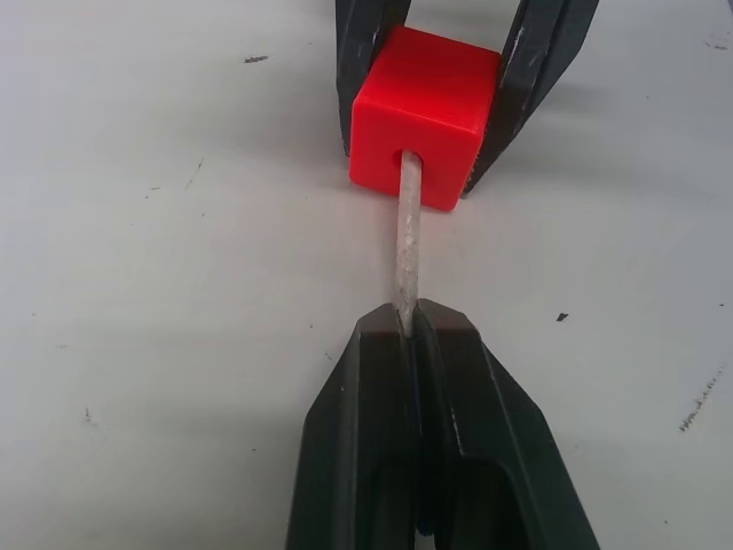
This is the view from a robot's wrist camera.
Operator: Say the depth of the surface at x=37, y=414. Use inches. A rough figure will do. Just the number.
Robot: 4
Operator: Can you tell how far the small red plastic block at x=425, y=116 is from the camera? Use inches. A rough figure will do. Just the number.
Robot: 4
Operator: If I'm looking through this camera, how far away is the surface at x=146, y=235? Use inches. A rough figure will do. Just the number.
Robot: 4
